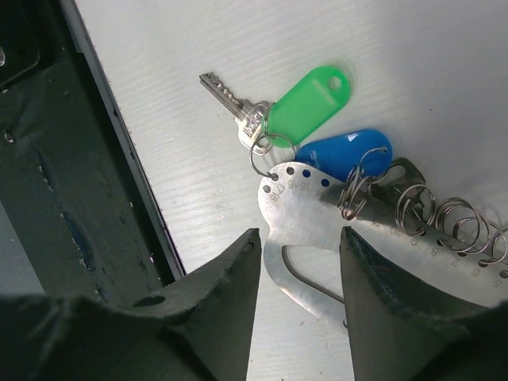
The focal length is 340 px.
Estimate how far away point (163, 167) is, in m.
0.20
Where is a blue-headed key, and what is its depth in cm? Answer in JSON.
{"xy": [340, 150], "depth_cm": 16.2}
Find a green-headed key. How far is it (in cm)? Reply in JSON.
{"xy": [313, 95], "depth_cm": 15.8}
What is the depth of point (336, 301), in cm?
19.1
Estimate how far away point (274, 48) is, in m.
0.16
